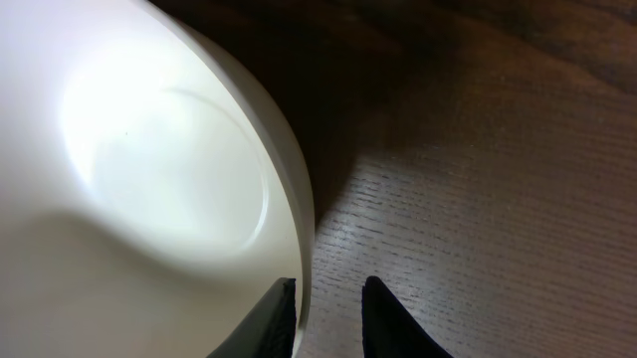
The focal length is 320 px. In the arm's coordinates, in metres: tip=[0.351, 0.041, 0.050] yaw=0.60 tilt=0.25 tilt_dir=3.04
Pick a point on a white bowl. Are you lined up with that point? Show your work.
White bowl: pixel (149, 179)
Going straight down, the gripper lands at: (345, 212)
Offset right in the image: about -0.103 m
Offset up in the image: about 0.011 m
Image right, in the arm's axes = (cos(yaw), sin(yaw)) = (cos(0.60), sin(0.60)) = (0.825, 0.565)
Image up, in the arm's axes = (-sin(yaw), cos(yaw)) = (-0.565, 0.825)
Move = offset right * image right + offset up * image up = -0.103 * (0.825, 0.565) + 0.011 * (-0.565, 0.825) = (-0.091, -0.049) m
New position = tip + move = (0.351, 0.041) + (-0.091, -0.049) = (0.260, -0.008) m
Distance to move = sqrt((-0.091)^2 + (-0.049)^2) = 0.103 m
Lined up (within 0.02 m)? 0.103 >= 0.02, so no
